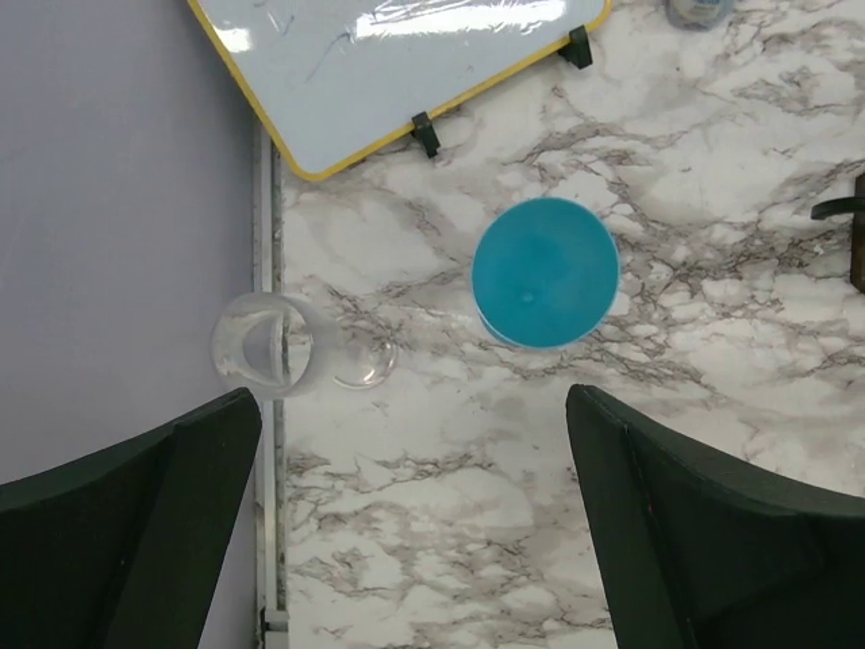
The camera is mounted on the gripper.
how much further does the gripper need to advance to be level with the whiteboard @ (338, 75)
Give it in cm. 34.0 centimeters
